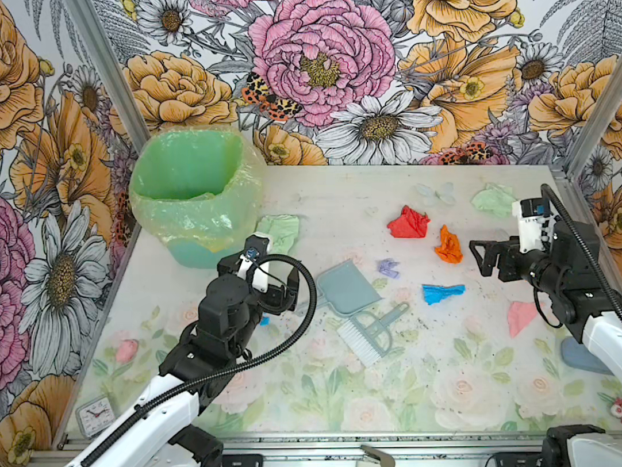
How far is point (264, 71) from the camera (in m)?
1.028
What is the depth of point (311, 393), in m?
0.848
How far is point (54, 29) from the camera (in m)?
0.832
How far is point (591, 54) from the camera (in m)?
1.020
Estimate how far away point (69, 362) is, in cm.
87.6
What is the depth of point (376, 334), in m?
0.923
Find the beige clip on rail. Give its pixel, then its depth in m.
(378, 462), 0.754 m
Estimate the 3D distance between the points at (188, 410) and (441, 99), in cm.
88.4
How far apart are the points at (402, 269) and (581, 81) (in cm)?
63.9
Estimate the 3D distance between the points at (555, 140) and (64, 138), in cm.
119.4
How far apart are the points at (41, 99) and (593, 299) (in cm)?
97.6
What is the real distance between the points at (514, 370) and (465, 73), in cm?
67.5
